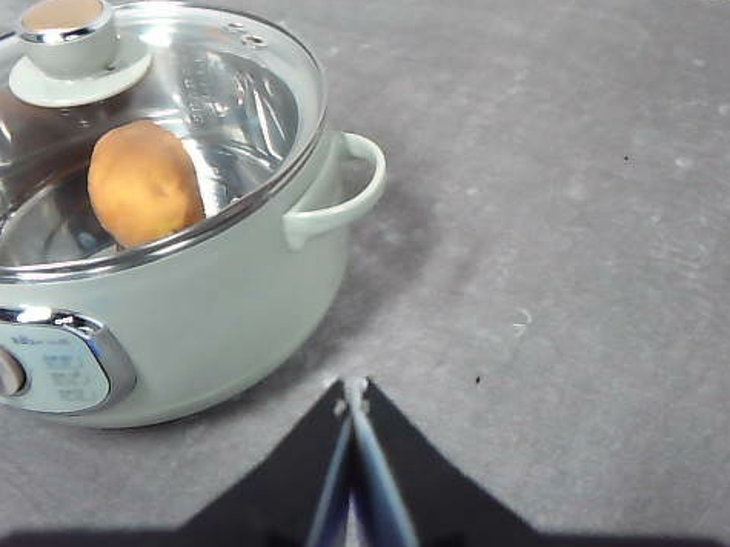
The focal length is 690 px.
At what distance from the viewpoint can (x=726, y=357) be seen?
402 mm

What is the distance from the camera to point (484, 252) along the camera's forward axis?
1.548 ft

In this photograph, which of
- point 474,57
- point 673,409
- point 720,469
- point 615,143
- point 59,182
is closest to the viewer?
point 720,469

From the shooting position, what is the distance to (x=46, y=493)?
36.7 cm

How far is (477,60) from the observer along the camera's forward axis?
0.640 meters

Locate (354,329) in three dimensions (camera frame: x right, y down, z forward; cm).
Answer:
(-0.7, 3.5, 43.3)

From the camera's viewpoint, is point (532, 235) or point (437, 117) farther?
point (437, 117)

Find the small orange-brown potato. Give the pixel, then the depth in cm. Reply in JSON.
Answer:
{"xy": [145, 183], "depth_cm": 38.1}

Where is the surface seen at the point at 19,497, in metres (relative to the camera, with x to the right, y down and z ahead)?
(-0.183, 0.118, 0.367)

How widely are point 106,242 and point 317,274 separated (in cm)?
15.7

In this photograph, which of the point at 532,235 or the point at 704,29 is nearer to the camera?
the point at 532,235

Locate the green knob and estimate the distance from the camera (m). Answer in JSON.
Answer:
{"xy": [79, 53], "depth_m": 0.318}

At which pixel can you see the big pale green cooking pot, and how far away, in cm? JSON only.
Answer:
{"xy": [205, 303], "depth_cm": 32.1}

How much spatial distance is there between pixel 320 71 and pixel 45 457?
260mm

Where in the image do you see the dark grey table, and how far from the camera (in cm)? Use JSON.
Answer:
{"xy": [618, 206], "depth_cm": 49.3}

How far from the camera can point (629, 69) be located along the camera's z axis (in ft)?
2.005

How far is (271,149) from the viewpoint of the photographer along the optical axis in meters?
0.421

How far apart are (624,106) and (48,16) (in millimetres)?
442

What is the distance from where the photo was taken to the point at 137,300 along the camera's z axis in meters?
0.301

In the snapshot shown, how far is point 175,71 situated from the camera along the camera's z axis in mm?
427

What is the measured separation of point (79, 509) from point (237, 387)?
0.331 feet
